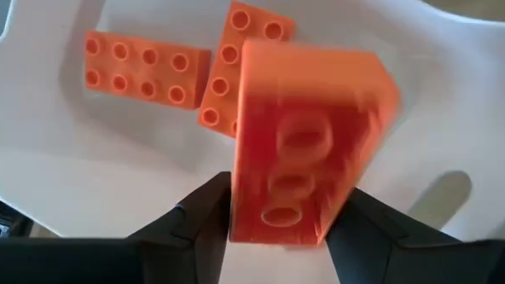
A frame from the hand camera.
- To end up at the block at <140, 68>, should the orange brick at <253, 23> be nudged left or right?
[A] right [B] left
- [B] left
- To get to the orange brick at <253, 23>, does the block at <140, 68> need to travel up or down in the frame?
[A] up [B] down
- [A] up
